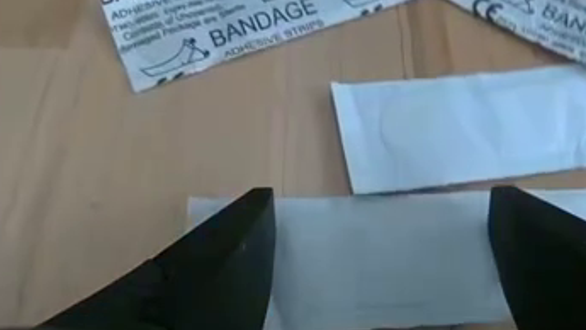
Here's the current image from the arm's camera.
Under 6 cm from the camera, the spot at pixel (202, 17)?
No.

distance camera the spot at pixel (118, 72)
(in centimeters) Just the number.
13

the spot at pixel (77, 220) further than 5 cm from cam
Yes.

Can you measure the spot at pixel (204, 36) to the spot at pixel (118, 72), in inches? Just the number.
1

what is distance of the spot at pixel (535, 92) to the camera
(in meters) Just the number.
0.13

